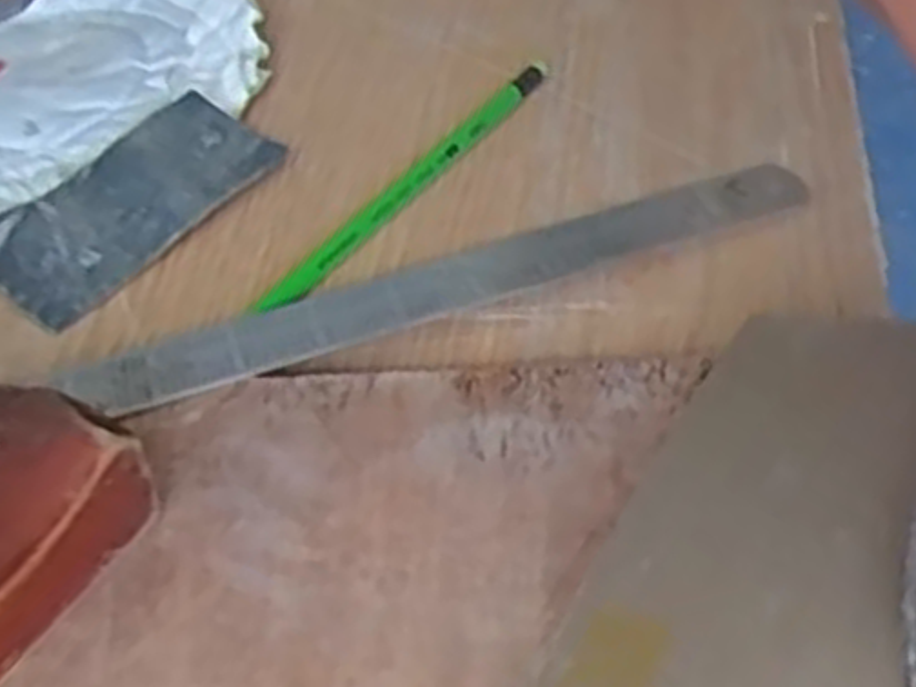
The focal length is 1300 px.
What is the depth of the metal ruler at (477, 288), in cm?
38.7
